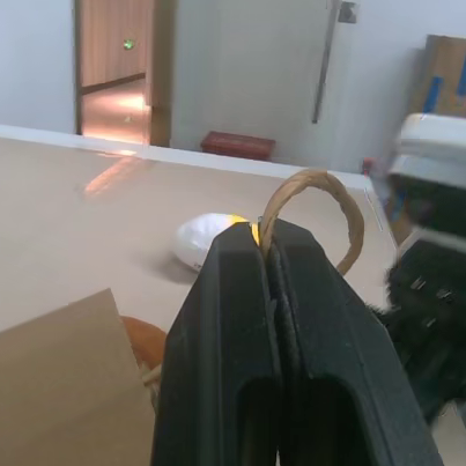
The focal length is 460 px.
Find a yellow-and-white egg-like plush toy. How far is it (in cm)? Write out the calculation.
Pixel: (194, 236)
Opposite edges: (179, 259), (224, 214)
Size in the image = sqrt((224 - 179)**2 + (259 - 214)**2) = 64 px
Actual size ~ 6.1 cm
Distance = focal length * actual size / size in the image = 460 * 6.1 / 64 = 43.8 cm
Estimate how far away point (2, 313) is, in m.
0.361
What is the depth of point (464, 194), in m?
0.149
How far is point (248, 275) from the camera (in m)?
0.070
